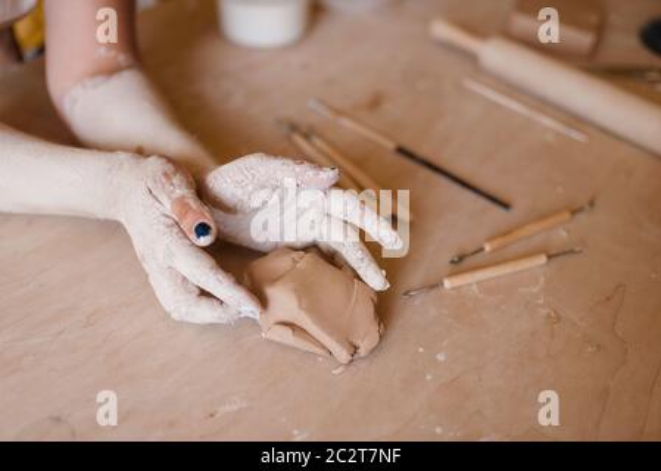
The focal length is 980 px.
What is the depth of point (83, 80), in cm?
76.9
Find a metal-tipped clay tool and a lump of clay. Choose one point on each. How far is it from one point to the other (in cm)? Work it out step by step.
Metal-tipped clay tool: at (398, 149), depth ≈ 80.4 cm
Lump of clay: at (314, 305), depth ≈ 63.4 cm
Offset in the image plane ≈ 13.4 cm
Depth offset = 80.4 - 63.4 = 17.0 cm
Distance = √(offset in the image plane² + depth offset²) = √(13.4² + 17.0²) = 21.6 cm
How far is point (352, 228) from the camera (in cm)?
66.7
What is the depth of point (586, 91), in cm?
83.5
